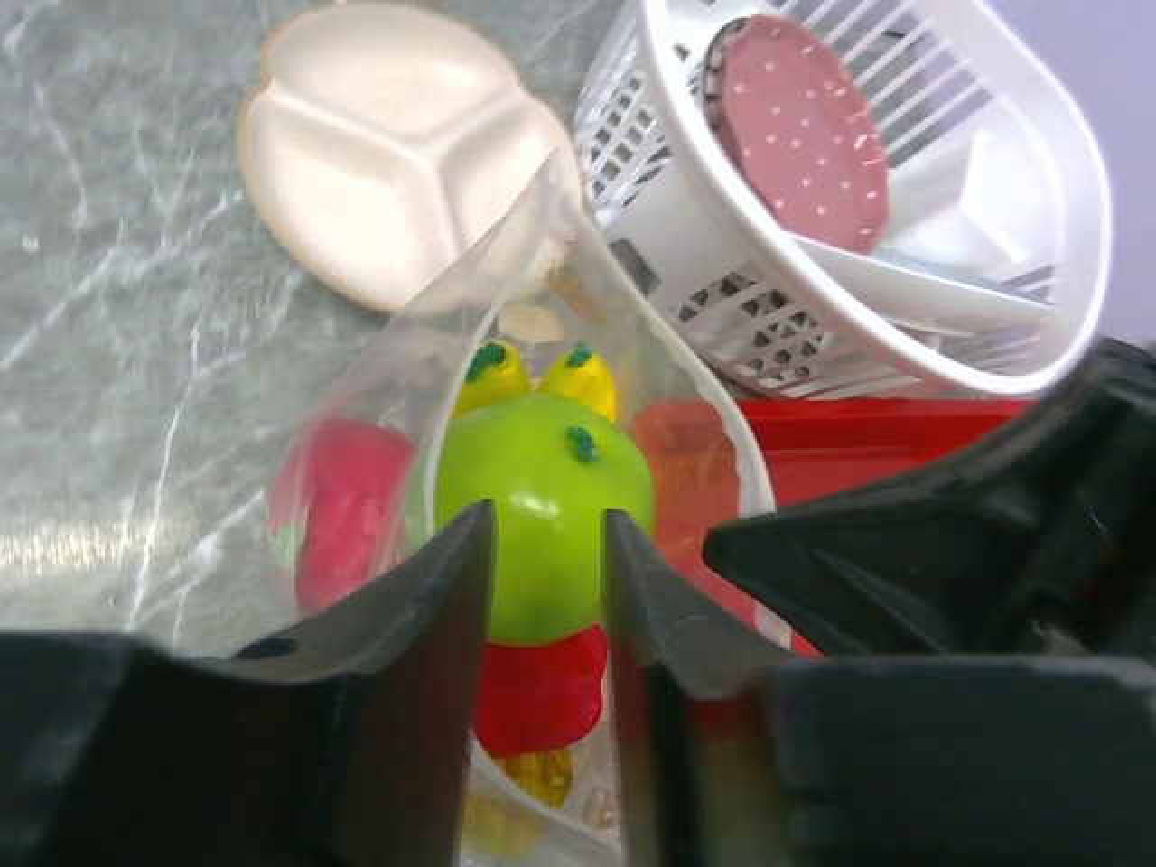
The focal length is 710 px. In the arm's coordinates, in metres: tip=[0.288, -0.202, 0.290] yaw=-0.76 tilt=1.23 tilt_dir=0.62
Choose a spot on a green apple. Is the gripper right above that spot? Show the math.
Green apple: pixel (535, 452)
Where the gripper would land: (333, 603)
Error right in the image ≈ 0.019 m
Error up in the image ≈ 0.031 m
Image right, in the arm's axes = (cos(yaw), sin(yaw)) = (cos(-0.76), sin(-0.76)) = (0.725, -0.689)
Image up, in the arm's axes = (-sin(yaw), cos(yaw)) = (0.689, 0.725)
Move = error right × image right + error up × image up = 0.019 × (0.725, -0.689) + 0.031 × (0.689, 0.725) = (0.035, 0.009) m
Target = tip + move = (0.288, -0.202) + (0.035, 0.009) = (0.323, -0.193) m
Distance to move = √(0.035² + 0.009²) = 0.036 m
Lined up (within 0.02 m)? 0.036 ≥ 0.02, so no
